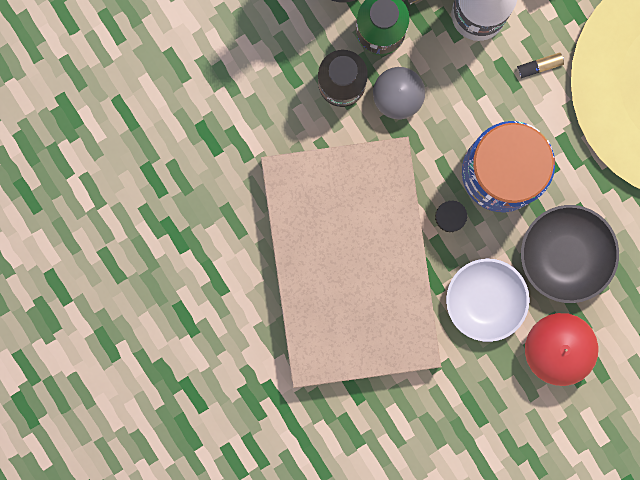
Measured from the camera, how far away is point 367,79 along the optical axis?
2296 mm

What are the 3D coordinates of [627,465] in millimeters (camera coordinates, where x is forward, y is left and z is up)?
(2281, -334, -245)

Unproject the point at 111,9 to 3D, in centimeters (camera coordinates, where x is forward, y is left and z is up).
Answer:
(229.9, 22.9, 25.3)

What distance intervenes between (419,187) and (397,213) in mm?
54

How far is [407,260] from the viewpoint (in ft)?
7.389

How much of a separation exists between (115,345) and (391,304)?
0.305m

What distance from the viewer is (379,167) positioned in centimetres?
225.6

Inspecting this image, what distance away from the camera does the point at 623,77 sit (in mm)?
2292

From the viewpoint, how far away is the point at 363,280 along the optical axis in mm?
2252

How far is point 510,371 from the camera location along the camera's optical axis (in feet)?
7.495

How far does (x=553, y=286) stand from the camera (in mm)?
2278

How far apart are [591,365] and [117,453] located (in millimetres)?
521

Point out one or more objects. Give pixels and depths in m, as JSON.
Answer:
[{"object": "box", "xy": [350, 262], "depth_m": 2.252}, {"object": "bowl", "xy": [487, 300], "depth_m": 2.283}]

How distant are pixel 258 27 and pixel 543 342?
1.522 ft

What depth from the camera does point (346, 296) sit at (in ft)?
7.385
